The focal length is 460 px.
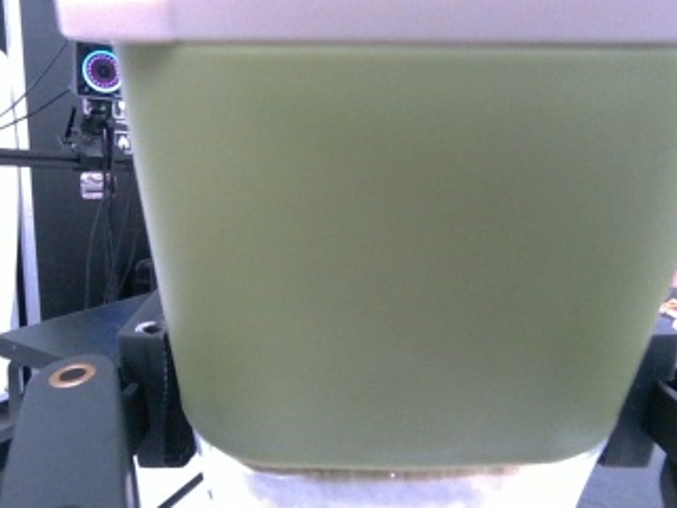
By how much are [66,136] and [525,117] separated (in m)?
1.382

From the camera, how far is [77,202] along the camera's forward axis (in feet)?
6.125

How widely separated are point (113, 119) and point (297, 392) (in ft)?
4.233

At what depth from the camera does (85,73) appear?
41.85 inches

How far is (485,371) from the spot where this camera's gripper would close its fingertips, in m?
0.055

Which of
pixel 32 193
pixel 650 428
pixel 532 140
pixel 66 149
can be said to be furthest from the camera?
pixel 32 193

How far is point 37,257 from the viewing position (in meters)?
1.737

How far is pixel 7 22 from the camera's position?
5.619 feet

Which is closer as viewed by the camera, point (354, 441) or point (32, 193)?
point (354, 441)

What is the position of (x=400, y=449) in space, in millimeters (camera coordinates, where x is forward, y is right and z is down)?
(65, 9, 28)

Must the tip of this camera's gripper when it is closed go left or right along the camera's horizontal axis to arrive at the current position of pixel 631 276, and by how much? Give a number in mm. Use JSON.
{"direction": "right", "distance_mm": 27}

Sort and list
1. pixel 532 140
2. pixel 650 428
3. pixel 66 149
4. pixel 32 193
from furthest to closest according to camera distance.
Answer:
pixel 32 193, pixel 66 149, pixel 650 428, pixel 532 140

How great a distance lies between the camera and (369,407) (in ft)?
0.203

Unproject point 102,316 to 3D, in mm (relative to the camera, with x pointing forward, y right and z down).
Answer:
(367, -190, 50)

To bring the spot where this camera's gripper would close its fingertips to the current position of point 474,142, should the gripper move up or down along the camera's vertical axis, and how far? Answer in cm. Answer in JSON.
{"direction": "up", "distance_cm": 1.7}

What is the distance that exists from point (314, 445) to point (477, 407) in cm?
2.3

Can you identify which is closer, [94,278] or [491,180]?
[491,180]

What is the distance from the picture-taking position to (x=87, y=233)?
1.912 metres

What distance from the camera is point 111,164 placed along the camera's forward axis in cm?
118.7

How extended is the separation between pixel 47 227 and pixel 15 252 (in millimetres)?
199

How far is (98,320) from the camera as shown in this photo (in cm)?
35.5

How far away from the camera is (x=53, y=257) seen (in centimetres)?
179.7

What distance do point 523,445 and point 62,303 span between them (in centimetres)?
212.3

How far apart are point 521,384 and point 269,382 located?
0.033m

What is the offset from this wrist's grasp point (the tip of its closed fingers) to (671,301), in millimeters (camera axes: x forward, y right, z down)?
(1206, 945, 130)

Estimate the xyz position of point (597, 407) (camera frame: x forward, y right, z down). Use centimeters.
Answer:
(6.3, 3.6, 2.1)
